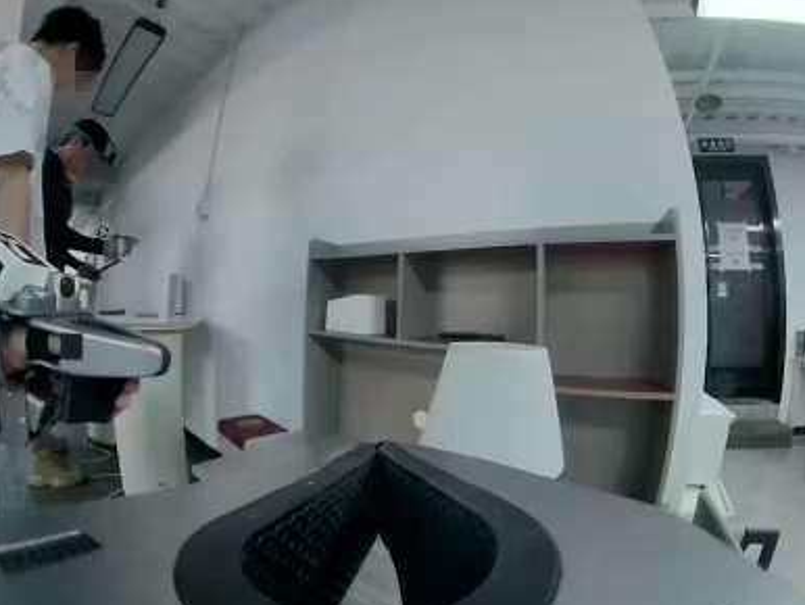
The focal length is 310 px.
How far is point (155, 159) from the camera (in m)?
2.378
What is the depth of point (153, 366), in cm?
19.6
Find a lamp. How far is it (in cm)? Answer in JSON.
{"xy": [493, 407], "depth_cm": 39.0}
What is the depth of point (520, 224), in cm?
76.4
